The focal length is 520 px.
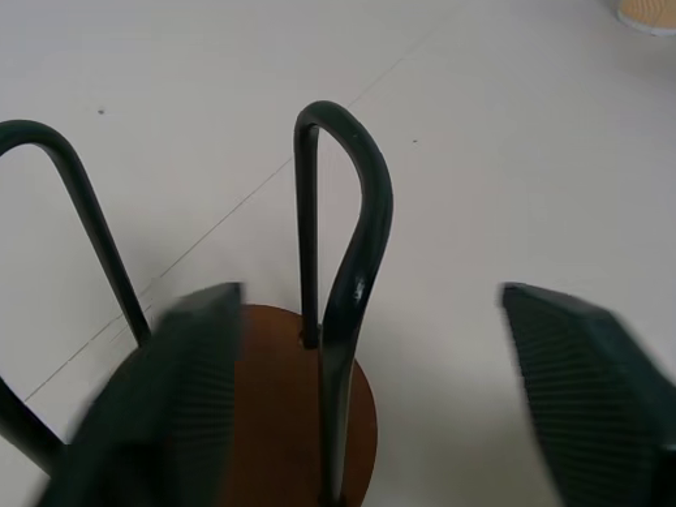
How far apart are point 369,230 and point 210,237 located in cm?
19.3

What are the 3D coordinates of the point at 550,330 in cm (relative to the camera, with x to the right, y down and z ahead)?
(3.5, 1.3, 8.5)

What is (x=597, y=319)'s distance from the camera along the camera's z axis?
77 millimetres

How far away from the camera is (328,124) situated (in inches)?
3.80

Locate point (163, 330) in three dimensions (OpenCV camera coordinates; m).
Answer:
(-0.028, 0.013, 0.082)

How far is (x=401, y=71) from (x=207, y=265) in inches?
8.00

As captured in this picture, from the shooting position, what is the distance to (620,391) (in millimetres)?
66

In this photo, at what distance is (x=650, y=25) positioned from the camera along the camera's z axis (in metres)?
0.392

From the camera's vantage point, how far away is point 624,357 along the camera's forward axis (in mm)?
70

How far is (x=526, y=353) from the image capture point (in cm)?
9.6

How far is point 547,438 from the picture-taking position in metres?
0.085

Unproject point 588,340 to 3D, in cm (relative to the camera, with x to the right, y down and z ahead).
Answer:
(3.5, 1.2, 7.4)

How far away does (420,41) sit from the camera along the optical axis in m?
0.386

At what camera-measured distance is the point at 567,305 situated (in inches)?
3.28
